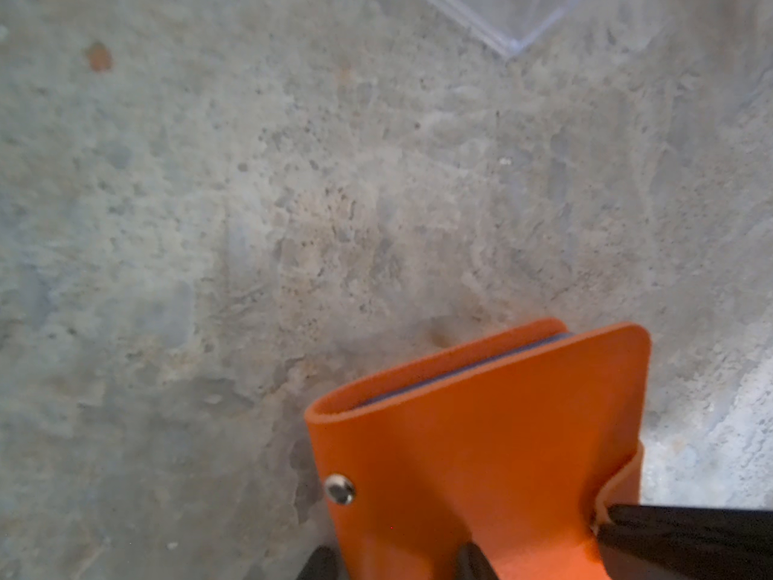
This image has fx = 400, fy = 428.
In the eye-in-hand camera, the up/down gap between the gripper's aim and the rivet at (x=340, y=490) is 2.6 centimeters up.
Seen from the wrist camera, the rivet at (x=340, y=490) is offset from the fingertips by 1.0 centimeters left.
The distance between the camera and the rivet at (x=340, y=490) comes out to 8.1 centimeters.
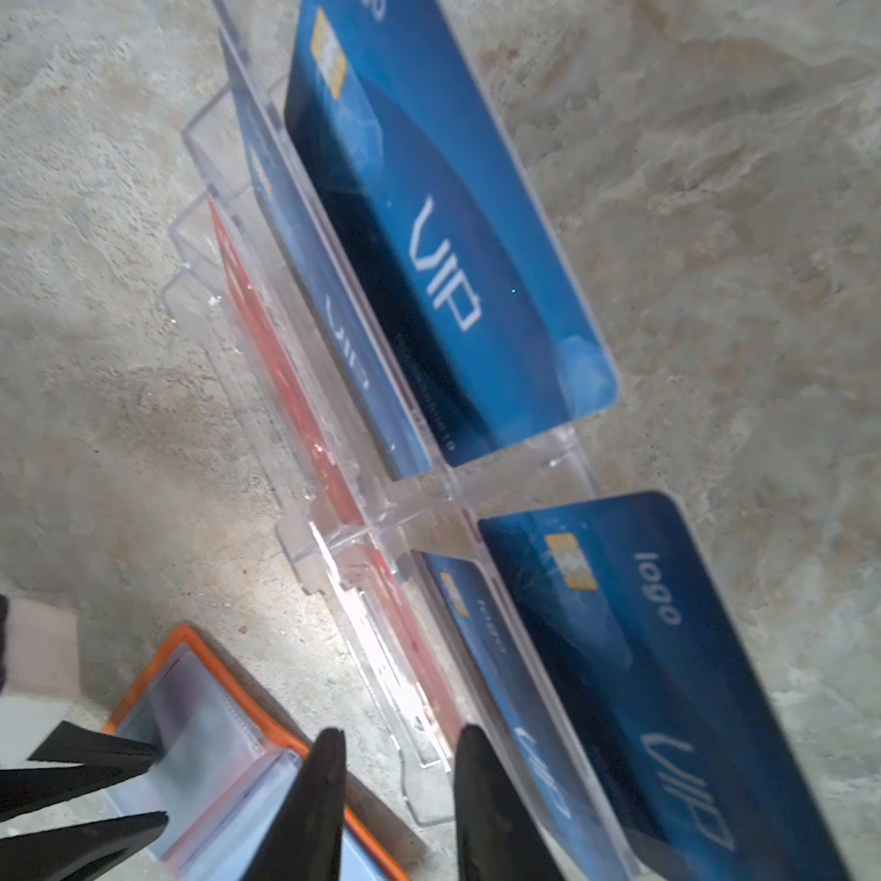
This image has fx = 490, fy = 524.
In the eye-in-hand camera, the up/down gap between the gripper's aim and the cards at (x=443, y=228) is 8.5 centimeters up.
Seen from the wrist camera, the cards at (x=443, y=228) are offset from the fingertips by 1.0 centimeters right.
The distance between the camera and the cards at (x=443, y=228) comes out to 8.3 centimeters.
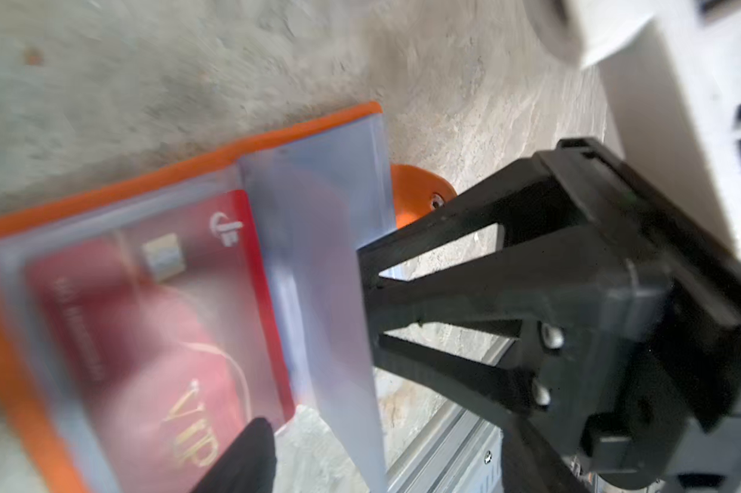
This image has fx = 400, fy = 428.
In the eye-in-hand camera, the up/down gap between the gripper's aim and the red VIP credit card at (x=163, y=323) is 0.4 centimeters up.
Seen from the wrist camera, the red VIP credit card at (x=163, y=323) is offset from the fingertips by 6.6 centimeters left.
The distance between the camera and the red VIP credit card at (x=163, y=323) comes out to 12.1 centimeters.
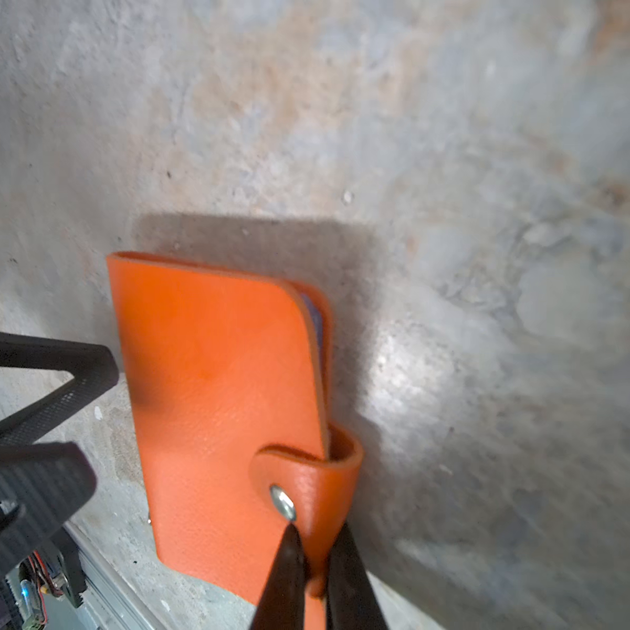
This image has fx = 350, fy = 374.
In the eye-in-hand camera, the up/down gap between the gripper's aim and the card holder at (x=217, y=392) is 3.5 centimeters up.
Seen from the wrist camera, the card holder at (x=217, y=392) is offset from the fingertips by 2.3 centimeters left.
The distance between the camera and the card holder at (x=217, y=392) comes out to 9.1 centimeters.
